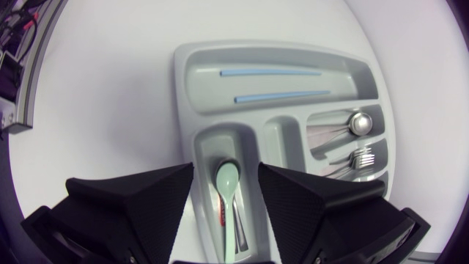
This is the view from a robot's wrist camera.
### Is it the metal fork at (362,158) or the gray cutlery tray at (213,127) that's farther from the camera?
metal fork

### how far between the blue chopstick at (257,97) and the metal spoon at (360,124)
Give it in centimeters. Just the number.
21.2

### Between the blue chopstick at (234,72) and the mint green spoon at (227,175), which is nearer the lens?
mint green spoon

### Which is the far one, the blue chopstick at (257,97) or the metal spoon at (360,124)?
metal spoon

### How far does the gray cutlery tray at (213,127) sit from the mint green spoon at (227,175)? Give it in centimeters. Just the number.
5.2

